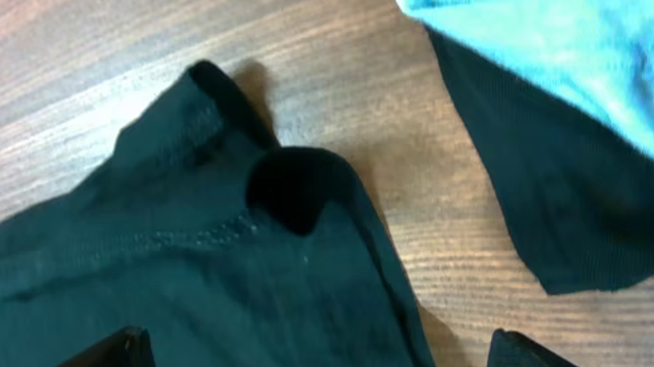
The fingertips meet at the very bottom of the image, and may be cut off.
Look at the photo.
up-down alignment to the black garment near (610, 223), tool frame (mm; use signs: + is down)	-6
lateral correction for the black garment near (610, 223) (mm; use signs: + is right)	90
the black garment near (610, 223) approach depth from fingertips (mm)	46
